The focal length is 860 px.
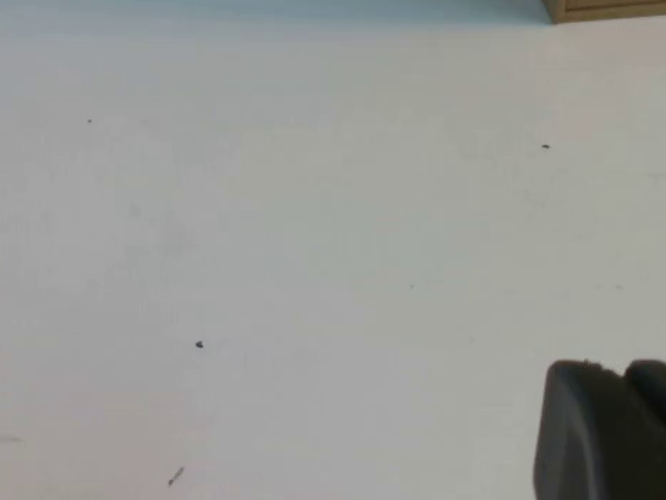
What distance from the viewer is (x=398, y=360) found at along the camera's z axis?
0.880 feet

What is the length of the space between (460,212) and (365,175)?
3.9 cm

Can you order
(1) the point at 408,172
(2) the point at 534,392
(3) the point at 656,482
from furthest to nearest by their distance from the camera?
(1) the point at 408,172 → (2) the point at 534,392 → (3) the point at 656,482

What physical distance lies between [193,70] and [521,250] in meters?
0.165

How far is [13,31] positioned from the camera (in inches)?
15.51

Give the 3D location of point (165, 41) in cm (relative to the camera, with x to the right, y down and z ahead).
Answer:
(-7.6, -9.5, 39.1)

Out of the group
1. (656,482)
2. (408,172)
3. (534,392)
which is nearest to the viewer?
(656,482)

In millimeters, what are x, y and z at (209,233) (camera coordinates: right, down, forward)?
(-44, -6, 308)

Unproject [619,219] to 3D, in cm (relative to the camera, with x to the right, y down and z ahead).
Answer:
(10.2, -1.1, 31.5)

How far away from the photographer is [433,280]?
0.296 m

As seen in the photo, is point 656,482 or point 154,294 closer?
point 656,482

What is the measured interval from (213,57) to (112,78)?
0.045m

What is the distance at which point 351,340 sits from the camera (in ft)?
0.904

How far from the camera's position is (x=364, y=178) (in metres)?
0.330

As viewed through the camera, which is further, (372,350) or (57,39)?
(57,39)

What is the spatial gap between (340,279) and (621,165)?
0.395 ft

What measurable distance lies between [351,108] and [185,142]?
0.070 meters

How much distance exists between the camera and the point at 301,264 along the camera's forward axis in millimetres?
300

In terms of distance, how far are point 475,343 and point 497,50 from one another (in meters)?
0.162

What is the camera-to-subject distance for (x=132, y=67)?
37.6cm

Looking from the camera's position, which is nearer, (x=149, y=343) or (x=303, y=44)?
(x=149, y=343)

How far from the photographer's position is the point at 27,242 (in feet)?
0.983

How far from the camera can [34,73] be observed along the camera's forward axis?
0.370 m
